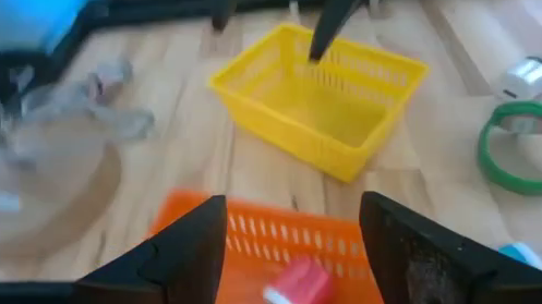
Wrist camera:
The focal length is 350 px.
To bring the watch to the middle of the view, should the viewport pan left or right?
right
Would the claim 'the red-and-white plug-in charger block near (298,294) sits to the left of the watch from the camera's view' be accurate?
yes
